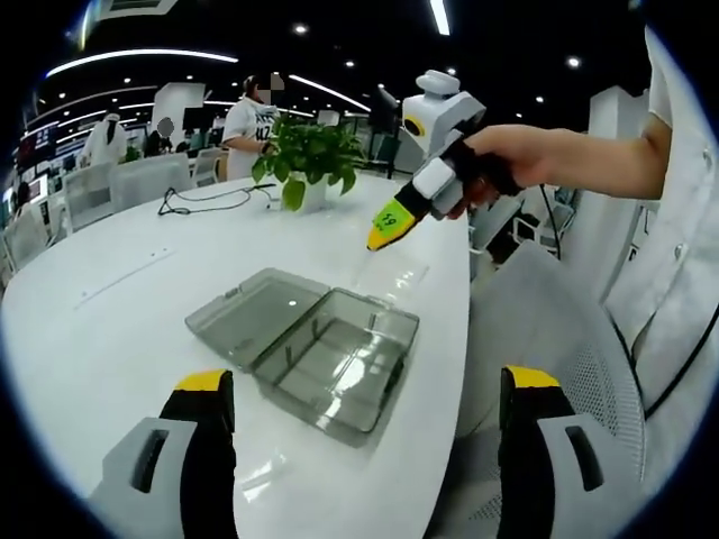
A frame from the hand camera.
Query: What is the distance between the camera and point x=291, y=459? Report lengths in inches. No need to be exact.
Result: I'd estimate 6 in.
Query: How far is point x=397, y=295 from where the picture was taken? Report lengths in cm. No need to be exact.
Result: Around 39 cm.
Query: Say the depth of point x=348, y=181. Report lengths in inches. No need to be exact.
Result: Depth: 27 in.
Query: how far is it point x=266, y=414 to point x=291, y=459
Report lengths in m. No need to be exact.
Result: roughly 0.05 m
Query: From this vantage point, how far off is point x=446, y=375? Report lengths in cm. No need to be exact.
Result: 25 cm.
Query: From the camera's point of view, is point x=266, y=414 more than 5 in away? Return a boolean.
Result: True
